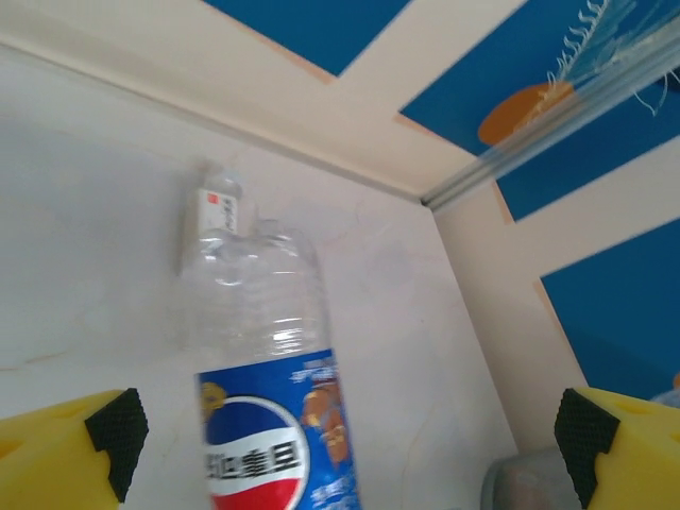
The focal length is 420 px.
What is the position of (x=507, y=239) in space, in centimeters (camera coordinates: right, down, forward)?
(31.0, -2.8, 77.6)

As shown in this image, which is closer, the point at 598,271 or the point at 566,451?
the point at 566,451

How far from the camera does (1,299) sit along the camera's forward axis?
0.297m

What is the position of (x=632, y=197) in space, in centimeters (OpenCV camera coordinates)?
(45.3, -8.9, 64.1)

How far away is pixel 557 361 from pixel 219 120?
2.117 ft

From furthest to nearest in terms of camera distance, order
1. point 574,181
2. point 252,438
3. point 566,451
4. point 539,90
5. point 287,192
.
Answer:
point 574,181, point 539,90, point 287,192, point 252,438, point 566,451

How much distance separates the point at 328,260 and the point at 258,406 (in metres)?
0.394

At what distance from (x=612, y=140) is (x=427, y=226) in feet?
1.087

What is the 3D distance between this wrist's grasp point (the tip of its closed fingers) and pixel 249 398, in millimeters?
91

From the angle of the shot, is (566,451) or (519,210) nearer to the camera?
(566,451)

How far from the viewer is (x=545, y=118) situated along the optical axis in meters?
0.721

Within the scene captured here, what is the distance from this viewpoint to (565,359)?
682mm

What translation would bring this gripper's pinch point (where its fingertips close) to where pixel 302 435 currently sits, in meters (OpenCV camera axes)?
(-0.017, 0.040, 0.079)

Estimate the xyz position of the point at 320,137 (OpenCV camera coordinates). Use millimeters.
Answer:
(-31, -177, 633)

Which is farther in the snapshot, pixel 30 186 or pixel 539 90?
pixel 539 90

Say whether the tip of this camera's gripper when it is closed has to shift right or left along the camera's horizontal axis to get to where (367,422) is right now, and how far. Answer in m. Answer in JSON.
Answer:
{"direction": "right", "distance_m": 0.029}

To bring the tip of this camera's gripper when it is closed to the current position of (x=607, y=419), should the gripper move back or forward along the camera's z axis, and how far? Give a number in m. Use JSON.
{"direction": "back", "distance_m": 0.018}

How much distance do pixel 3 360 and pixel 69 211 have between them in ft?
0.435

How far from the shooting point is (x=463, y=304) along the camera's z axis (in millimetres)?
762

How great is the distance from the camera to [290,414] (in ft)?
0.567

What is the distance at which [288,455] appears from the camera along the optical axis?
168 millimetres

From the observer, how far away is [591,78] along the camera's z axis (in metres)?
0.661

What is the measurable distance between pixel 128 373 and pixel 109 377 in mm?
14

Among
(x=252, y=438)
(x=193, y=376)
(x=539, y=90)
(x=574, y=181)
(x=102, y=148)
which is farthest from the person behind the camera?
(x=574, y=181)

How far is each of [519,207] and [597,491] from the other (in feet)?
2.476

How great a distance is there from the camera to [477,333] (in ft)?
2.502

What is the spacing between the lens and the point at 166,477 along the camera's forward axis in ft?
1.036
